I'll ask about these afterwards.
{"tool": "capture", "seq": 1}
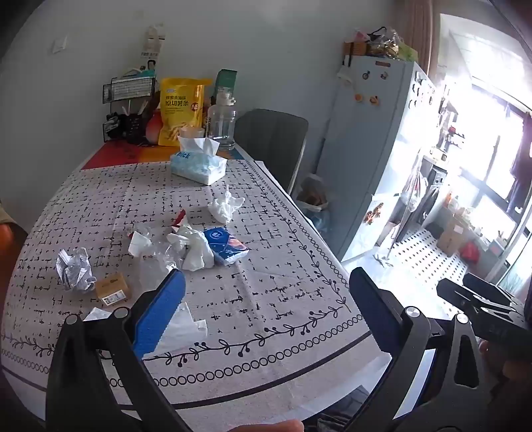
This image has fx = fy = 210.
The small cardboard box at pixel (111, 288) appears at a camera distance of 193 millimeters.
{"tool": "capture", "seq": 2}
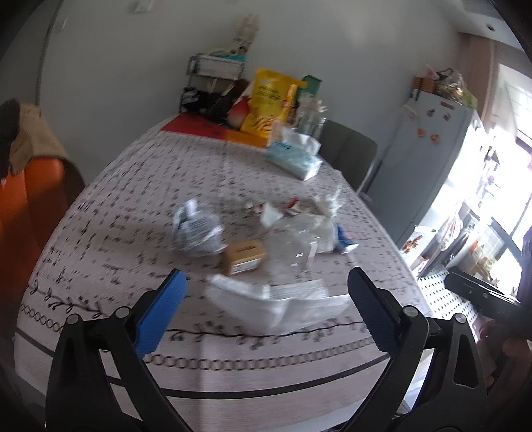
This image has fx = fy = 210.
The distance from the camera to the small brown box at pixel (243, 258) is 228 millimeters.
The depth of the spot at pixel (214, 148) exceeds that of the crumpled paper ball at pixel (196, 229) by 338 millimeters.
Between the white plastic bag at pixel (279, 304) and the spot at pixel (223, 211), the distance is 206 millimeters.
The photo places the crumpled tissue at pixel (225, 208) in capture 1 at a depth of 393 millimeters.
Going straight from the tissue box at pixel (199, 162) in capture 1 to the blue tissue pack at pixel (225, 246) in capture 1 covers 283 millimeters.
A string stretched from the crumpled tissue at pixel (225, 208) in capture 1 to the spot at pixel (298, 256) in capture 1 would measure 165 millimeters.
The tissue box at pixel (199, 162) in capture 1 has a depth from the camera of 502 millimeters.
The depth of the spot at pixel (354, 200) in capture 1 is 1223 millimeters.
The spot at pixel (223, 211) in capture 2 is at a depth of 333 millimeters.
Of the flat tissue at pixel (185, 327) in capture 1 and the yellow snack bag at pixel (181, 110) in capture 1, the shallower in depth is the flat tissue.
